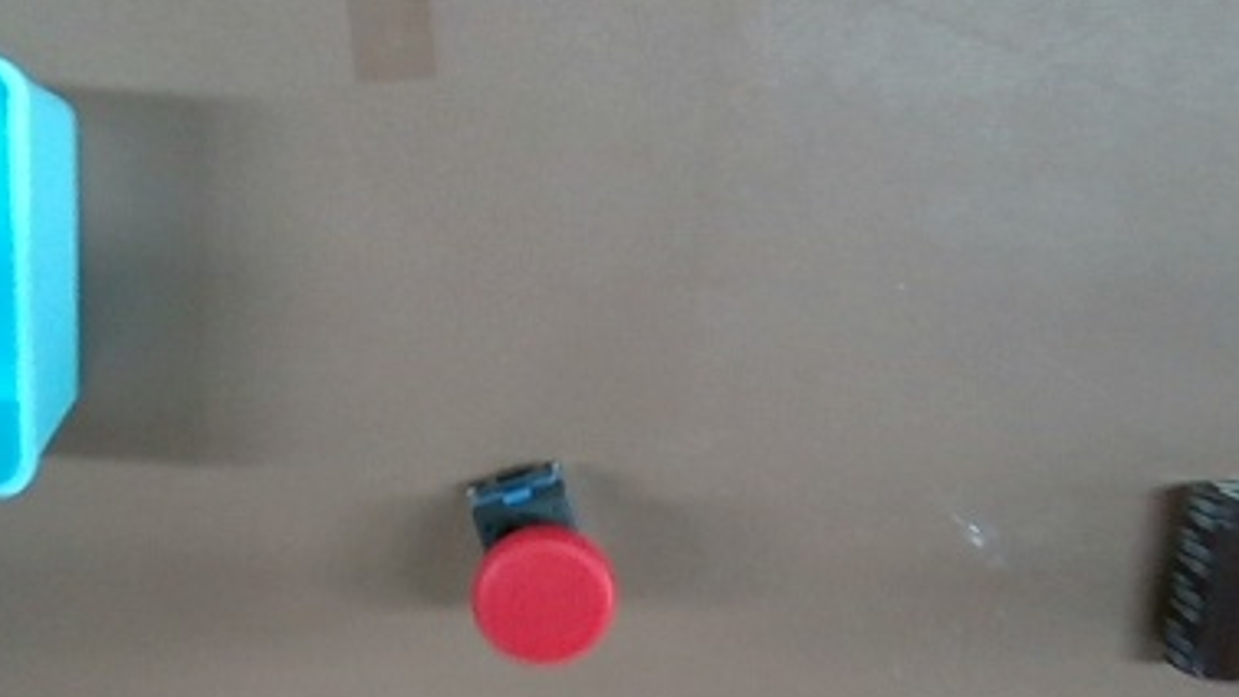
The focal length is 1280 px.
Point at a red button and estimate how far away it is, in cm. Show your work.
Pixel: (543, 580)
Edges: (474, 595), (612, 595)
Apparent size = 612 - 474 = 138 px
Actual size ≈ 3.7 cm
Distance from the camera = focal length × actual size / apparent size = 1280 × 3.7 / 138 = 34.3 cm
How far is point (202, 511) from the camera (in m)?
0.406
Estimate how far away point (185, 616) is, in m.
0.416
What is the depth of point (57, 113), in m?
0.345
